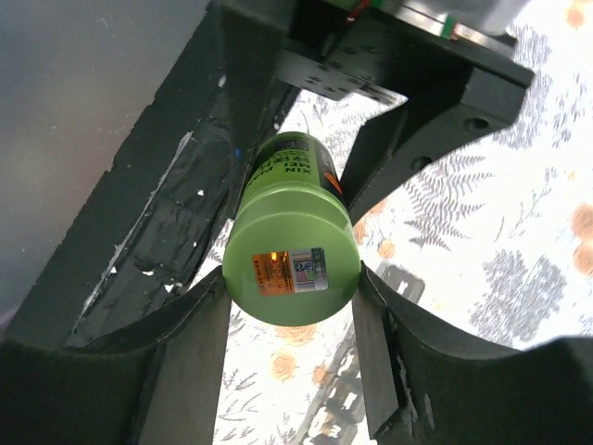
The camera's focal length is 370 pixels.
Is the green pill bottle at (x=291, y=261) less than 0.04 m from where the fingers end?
yes
